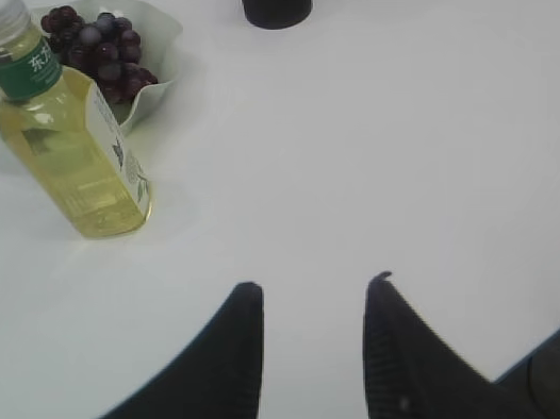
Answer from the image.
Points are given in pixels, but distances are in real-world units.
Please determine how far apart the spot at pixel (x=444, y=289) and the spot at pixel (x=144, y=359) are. 216 millimeters
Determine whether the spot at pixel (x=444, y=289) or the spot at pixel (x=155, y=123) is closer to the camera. the spot at pixel (x=444, y=289)
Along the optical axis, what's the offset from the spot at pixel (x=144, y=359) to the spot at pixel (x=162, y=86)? 96 millimeters
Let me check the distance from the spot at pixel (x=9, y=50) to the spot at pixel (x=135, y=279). 185 millimeters
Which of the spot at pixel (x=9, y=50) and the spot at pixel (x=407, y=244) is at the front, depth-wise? the spot at pixel (x=9, y=50)
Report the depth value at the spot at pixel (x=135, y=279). 413 millimeters
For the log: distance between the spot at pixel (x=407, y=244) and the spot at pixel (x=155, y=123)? 270 millimeters
